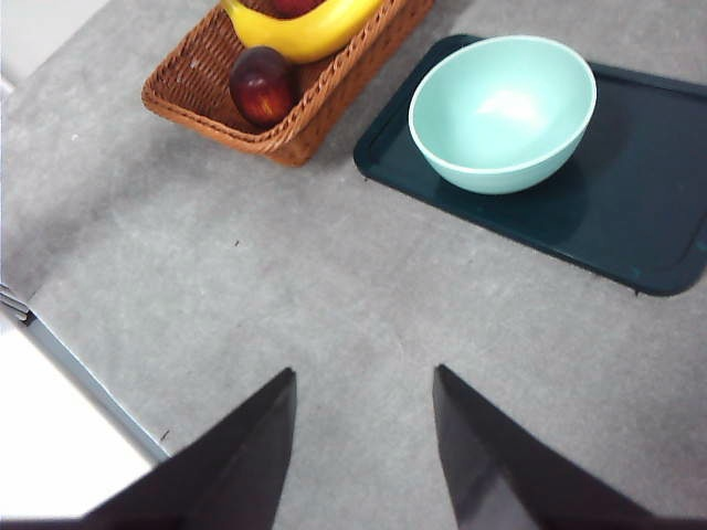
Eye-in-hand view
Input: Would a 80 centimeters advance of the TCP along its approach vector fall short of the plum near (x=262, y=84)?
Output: No
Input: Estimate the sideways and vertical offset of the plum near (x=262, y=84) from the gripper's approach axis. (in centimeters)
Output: left: 8.4, up: 6.1
